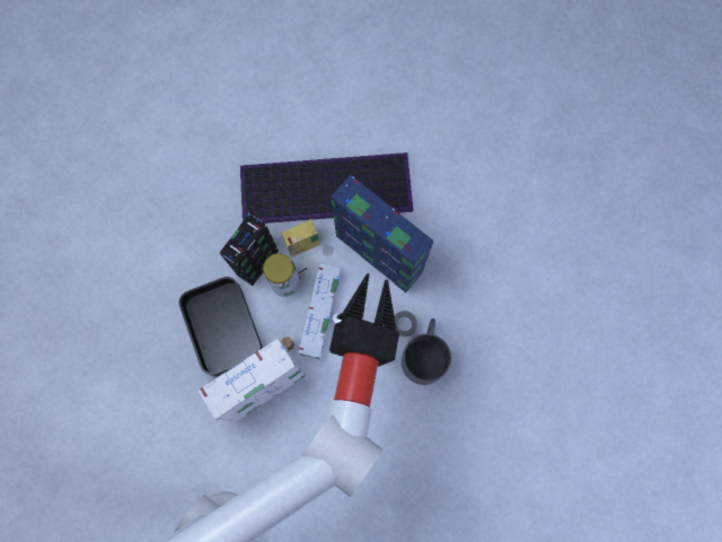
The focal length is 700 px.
### What's the z-distance of the keyboard seen at (x=316, y=184) from the camera (m)?
Approximately 1.47 m.

### Range to the box seen at (x=300, y=238) (m)?
Roughly 1.36 m.

### From the camera, how far is the mug seen at (x=425, y=357) (m)?
About 1.39 m.

### In this picture, how far from the camera is pixel (x=190, y=391) (m)?
The depth is 1.38 m.

